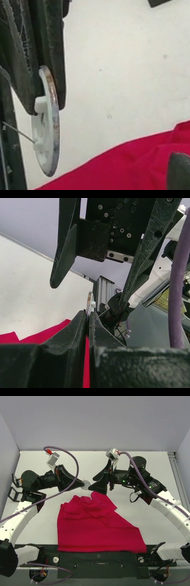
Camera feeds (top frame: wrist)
Q1. From this vantage point, how far off is point (22, 15)?
A1. 16.2 centimeters

Q2. i need the depth for the brooch at (47, 123)
A2. 16.0 centimeters

Q3. What distance separates point (13, 54) from the camera?
A3. 17.1 centimeters

Q4. Is point (142, 70) nearer to the camera than point (4, 25), or the other way round?
A4. point (4, 25)

Q5. From the camera's point of view, which is nearer: point (47, 109) or point (118, 150)?
A5. point (47, 109)

Q6. distance camera point (66, 183)
A6. 53.5 centimeters

